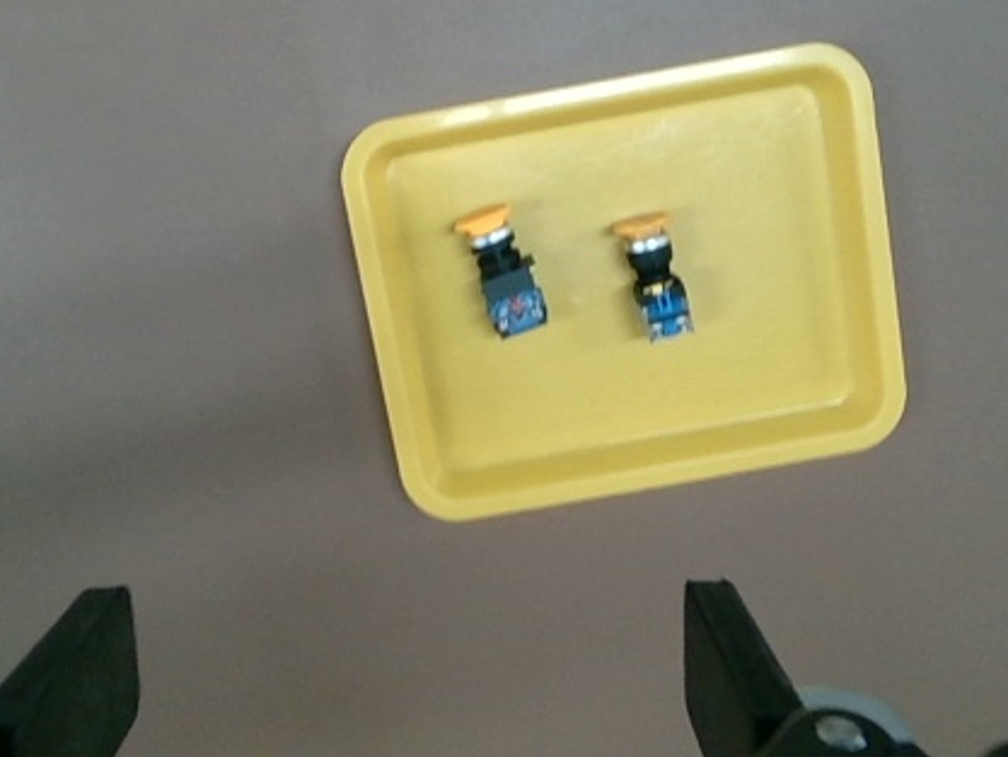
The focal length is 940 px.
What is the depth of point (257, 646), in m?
0.655
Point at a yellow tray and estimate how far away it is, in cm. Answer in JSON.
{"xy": [752, 146], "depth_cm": 60.7}
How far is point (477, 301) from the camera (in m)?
0.622
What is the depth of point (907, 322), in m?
0.623
